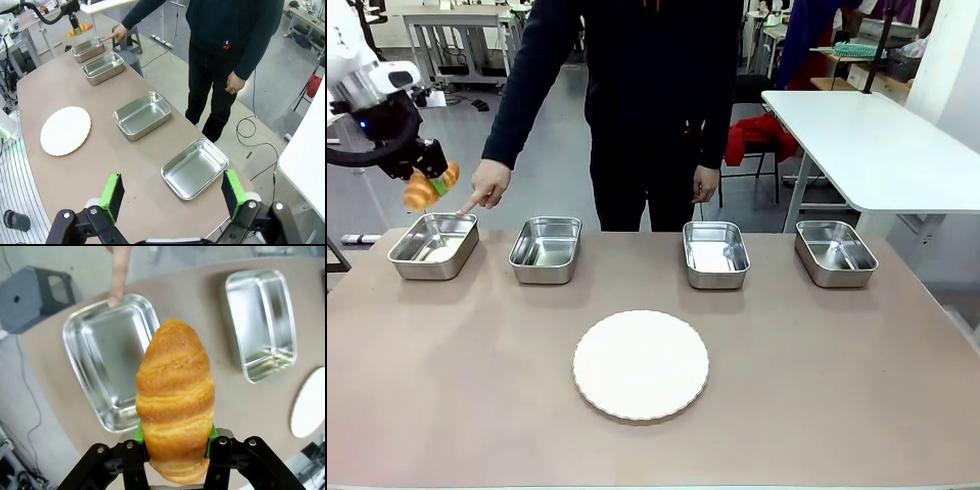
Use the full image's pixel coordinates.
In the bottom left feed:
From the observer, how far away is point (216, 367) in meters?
0.33

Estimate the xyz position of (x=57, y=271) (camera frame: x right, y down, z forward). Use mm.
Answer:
(-698, -657, 950)

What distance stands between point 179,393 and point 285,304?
11.51 inches

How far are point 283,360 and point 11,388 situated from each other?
165.2cm

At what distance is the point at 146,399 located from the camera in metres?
0.11

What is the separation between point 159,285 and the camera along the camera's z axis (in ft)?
0.89

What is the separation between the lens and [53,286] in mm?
921

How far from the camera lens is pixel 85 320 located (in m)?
0.26

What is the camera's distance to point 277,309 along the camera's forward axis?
28.5 cm

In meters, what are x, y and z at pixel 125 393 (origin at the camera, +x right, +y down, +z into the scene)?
(-0.064, 0.040, 0.312)

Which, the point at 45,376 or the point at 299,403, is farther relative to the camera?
the point at 299,403

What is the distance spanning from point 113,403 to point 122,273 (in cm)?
20.6

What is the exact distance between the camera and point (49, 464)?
1.34 meters

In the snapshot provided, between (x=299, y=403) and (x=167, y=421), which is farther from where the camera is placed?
(x=299, y=403)

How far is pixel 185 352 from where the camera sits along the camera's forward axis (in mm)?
103

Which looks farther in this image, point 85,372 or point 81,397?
point 81,397

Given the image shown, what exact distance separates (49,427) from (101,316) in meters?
1.38
